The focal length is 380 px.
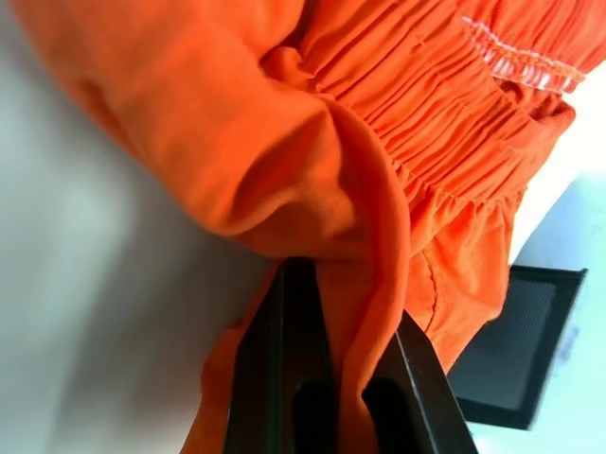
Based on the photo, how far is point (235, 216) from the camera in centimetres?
6.3

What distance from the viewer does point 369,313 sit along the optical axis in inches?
2.46

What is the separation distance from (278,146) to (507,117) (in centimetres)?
7.0

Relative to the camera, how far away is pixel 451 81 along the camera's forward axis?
0.084 metres

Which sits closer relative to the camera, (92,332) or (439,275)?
(92,332)

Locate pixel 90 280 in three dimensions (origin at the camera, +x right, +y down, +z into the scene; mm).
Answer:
(-39, 10, 71)

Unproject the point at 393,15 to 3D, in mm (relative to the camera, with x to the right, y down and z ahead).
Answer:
(19, -43, 73)

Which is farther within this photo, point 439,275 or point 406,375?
point 439,275

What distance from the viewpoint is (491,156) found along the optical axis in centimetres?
9.9

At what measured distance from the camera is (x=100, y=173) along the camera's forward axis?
0.213ft

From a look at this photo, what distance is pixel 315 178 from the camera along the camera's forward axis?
0.063 m

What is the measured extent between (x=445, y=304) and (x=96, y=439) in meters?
0.097

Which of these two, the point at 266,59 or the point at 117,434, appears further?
the point at 117,434

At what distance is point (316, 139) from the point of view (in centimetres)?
6.3

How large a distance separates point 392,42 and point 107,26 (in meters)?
0.052

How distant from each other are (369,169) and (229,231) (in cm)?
2.6

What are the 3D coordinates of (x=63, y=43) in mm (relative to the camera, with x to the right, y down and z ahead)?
(-38, -31, 61)

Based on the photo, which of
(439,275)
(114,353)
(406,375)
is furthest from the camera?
(439,275)

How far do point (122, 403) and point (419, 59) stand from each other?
0.101 metres

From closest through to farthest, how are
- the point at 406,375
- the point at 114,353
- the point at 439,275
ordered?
the point at 406,375 < the point at 114,353 < the point at 439,275

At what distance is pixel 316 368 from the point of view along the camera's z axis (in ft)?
0.190

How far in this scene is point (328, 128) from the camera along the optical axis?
63 millimetres
